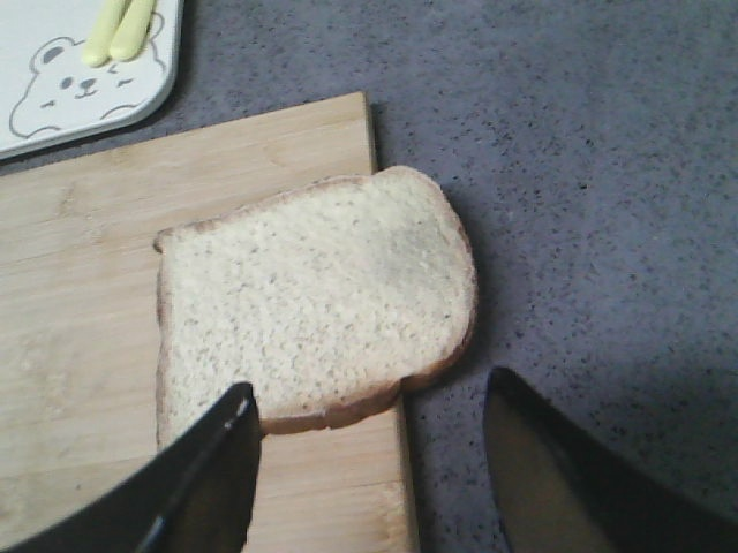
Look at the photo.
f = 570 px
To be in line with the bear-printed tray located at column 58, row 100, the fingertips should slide 8.3 in left.
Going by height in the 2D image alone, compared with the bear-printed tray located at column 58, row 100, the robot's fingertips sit lower.
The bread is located 4.8 in from the end effector's fingertips.
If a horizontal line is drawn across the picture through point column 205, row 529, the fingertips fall above it.
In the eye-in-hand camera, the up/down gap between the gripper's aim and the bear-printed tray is 1.5 in up.
